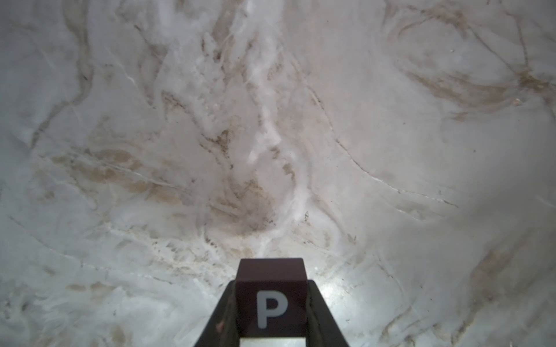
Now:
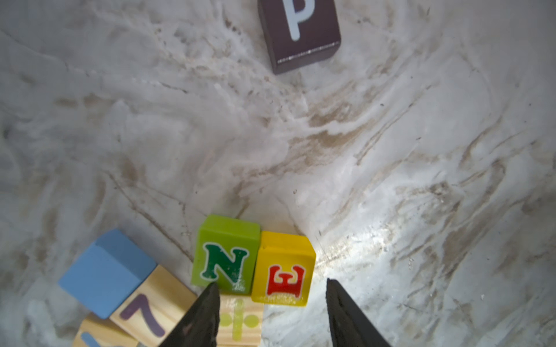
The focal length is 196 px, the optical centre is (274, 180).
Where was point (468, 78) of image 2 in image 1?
[384, 280]
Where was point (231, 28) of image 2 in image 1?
[210, 243]
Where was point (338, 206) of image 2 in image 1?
out of view
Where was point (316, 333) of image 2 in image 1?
out of view
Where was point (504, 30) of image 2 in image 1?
[408, 250]
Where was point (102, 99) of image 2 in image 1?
[105, 286]
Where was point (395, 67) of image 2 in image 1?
[330, 271]
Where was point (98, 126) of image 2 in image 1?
[99, 304]
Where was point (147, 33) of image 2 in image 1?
[146, 244]
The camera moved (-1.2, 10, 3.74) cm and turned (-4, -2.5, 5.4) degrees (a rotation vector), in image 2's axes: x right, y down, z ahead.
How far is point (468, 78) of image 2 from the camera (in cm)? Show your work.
Match in image 1: (384, 280)
Lens distortion: small, but non-square pixels can throw off triangulation
Depth by eye ≈ 10.4 cm
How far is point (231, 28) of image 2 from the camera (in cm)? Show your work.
Match in image 1: (210, 243)
Lens distortion: small, but non-square pixels can throw off triangulation
Depth by eye ≈ 9.3 cm
